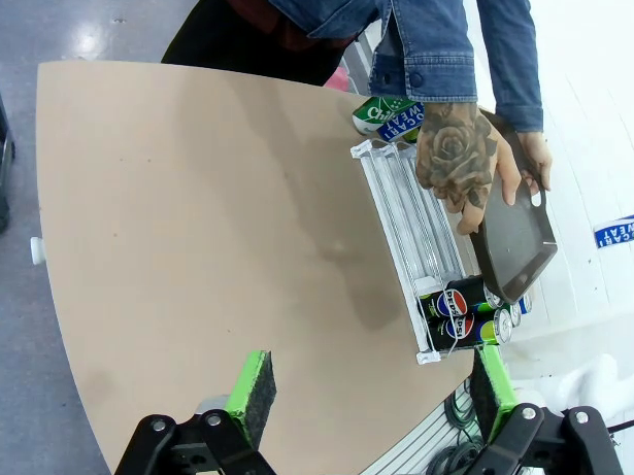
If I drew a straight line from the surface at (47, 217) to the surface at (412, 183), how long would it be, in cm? 60.9 centimetres.
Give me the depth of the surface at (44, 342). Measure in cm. 89.3 centimetres.
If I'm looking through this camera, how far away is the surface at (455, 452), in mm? 777 millimetres.
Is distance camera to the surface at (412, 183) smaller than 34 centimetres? No.
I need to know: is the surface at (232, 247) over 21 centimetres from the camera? Yes.
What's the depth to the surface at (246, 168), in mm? 468 millimetres.
